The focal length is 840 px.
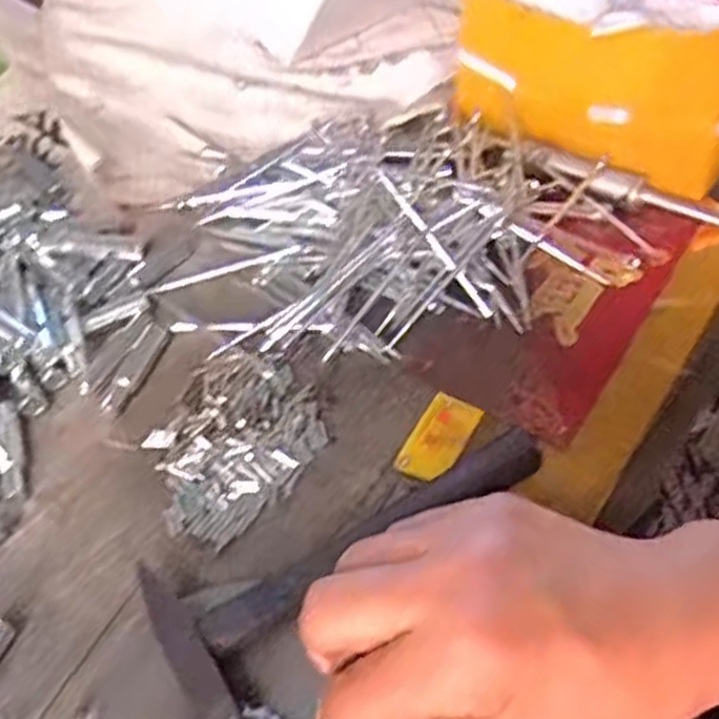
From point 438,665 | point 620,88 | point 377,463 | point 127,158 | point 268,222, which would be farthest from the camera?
point 127,158

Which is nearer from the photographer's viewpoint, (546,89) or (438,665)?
(438,665)

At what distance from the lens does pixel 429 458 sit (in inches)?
14.79

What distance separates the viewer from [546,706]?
0.783 ft

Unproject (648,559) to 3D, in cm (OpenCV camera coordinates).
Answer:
(9.7, 6.7, 27.0)

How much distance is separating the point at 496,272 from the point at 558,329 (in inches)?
1.80

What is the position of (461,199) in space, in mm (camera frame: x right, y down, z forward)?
(53, -80, 434)

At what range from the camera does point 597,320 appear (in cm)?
41.3

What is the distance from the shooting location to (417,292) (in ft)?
1.419

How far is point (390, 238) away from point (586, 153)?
0.125m

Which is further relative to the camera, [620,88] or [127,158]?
[127,158]

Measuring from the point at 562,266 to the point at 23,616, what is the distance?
299 millimetres

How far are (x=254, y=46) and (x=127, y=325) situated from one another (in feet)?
0.785

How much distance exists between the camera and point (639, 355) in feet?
1.316

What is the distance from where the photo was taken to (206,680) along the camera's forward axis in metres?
0.294

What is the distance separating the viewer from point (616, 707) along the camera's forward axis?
0.241 metres

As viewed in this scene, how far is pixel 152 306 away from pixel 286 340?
7.3 centimetres

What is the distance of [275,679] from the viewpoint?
308mm

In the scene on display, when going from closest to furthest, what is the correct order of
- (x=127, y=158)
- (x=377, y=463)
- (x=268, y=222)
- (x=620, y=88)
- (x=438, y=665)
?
(x=438, y=665) < (x=377, y=463) < (x=620, y=88) < (x=268, y=222) < (x=127, y=158)

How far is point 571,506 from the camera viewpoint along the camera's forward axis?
35.1 cm

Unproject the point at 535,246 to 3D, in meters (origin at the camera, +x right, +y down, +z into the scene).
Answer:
(0.090, -0.057, 0.432)

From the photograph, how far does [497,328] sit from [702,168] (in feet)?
0.454

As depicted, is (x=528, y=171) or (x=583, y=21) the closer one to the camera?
(x=583, y=21)
